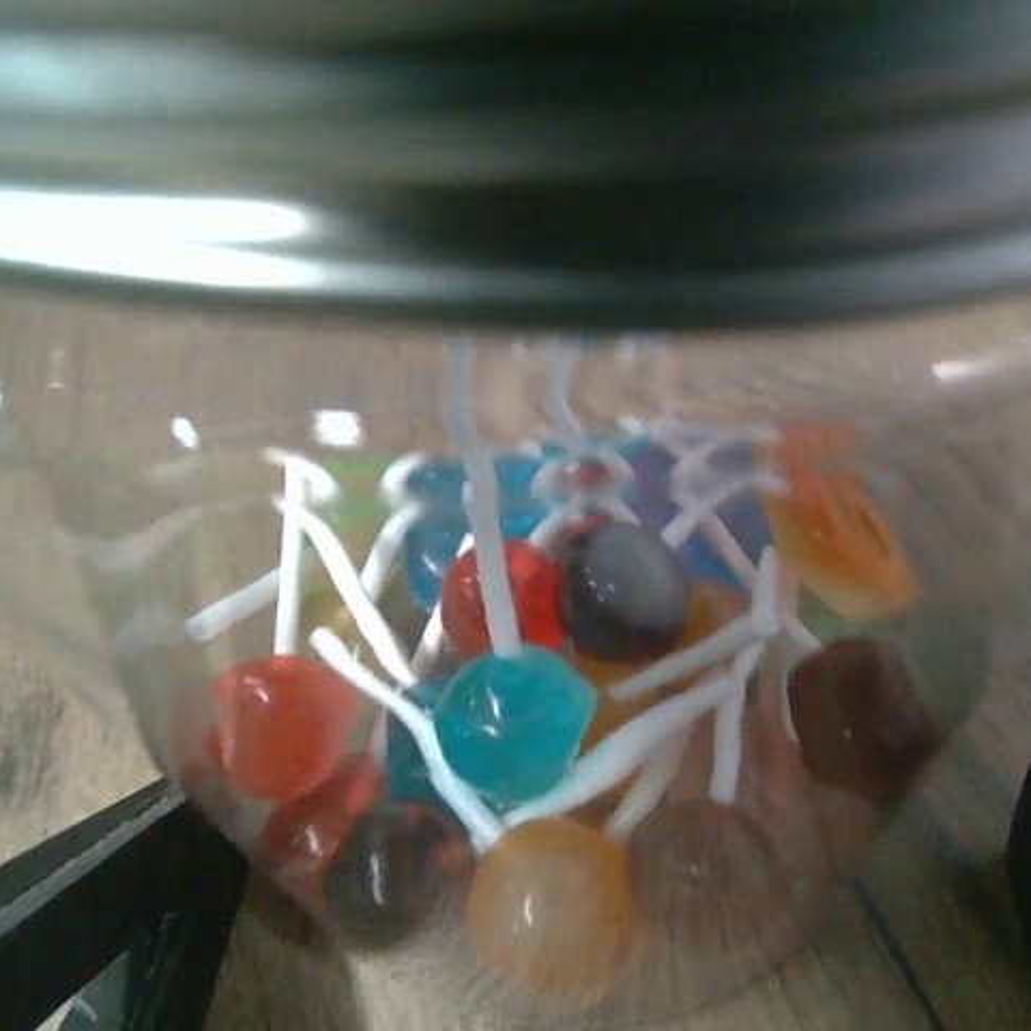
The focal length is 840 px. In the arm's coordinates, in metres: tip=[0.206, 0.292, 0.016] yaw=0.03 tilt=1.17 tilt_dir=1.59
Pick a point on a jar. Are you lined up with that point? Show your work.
Jar: pixel (782, 409)
Going straight down, the gripper lands at: (622, 837)
Error right in the picture ≈ 0.028 m
Error up in the picture ≈ 0.070 m
Picture right, in the arm's axes = (cos(yaw), sin(yaw)) = (cos(0.03), sin(0.03)) = (1.000, 0.030)
Picture up, in the arm's axes = (-sin(yaw), cos(yaw)) = (-0.030, 1.000)
Move = error right × picture right + error up × picture up = 0.028 × (1.000, 0.030) + 0.070 × (-0.030, 1.000) = (0.026, 0.071) m
Target = tip + move = (0.206, 0.292) + (0.026, 0.071) = (0.232, 0.363) m
Length of the move = √(0.026² + 0.071²) = 0.076 m
Lined up (within 0.02 m)? 0.076 ≥ 0.02, so no
